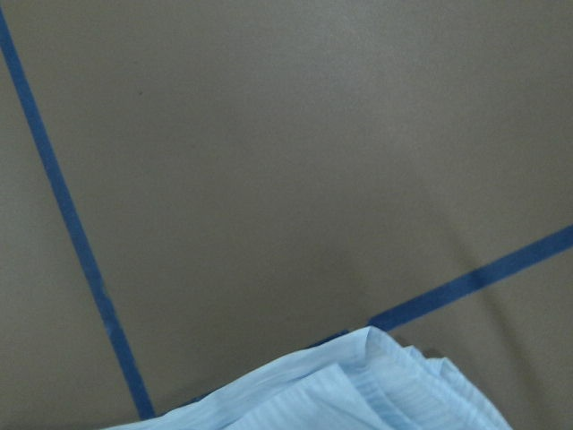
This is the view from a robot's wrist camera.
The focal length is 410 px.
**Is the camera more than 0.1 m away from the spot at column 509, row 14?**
Yes

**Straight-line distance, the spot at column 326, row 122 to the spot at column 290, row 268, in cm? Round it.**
Approx. 8 cm

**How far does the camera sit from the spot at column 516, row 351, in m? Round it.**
Approx. 0.20 m

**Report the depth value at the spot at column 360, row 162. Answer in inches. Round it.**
Approx. 9 in

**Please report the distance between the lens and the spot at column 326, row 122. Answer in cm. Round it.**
Approx. 23 cm

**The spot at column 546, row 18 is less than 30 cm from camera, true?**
Yes

